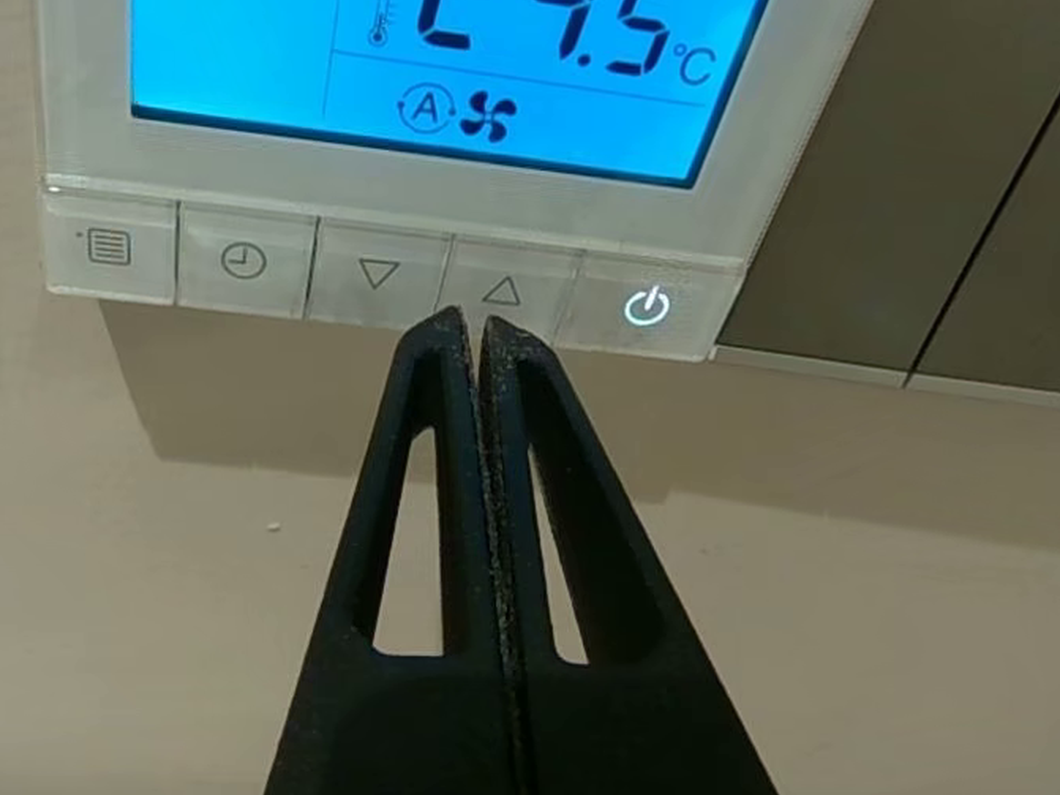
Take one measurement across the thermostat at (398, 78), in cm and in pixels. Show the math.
Actual span ≈ 8.6 cm
Edges: (43, 78), (834, 78)
Span in pixels = 834 − 43 = 791 px
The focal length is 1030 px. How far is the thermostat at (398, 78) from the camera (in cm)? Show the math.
Distance = focal length × actual span / span in pixels = 1030 × 8.6 / 791 = 11.2 cm
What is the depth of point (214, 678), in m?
0.21
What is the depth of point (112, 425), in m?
0.16
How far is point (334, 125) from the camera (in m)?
0.12
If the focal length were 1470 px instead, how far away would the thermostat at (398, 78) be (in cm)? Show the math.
Distance = focal length × actual span / span in pixels = 1470 × 8.6 / 791 = 16.0 cm
